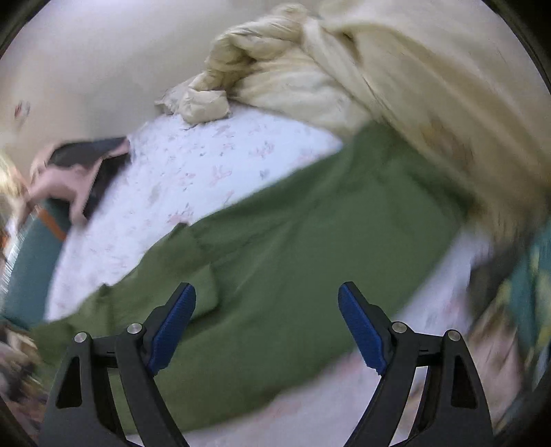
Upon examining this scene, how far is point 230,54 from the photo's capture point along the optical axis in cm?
52.6

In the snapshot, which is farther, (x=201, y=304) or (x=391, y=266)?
(x=201, y=304)

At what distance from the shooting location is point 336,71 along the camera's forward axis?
0.332 m

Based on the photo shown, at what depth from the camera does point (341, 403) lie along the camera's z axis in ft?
0.452

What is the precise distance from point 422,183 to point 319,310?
20.6 centimetres

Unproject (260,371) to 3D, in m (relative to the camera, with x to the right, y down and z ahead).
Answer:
(-0.005, 0.146, 0.183)

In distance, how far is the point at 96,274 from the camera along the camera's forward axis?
1.263 ft

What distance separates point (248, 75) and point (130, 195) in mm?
550

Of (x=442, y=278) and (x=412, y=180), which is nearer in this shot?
(x=442, y=278)

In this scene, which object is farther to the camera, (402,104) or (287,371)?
(402,104)

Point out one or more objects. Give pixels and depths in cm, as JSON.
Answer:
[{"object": "crumpled cream duvet", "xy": [327, 69], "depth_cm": 36.4}, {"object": "pants", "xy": [293, 248], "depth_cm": 25.6}, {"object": "sheet", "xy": [193, 165], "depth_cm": 47.3}]

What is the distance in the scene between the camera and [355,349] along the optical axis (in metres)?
0.166

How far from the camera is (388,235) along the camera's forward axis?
20.9 centimetres

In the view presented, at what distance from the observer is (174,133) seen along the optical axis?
0.698 meters

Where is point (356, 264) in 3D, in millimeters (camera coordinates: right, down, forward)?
(96, 37, 211)

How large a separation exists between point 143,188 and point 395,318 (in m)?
0.625

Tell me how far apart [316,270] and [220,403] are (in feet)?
0.617

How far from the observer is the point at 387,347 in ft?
0.197
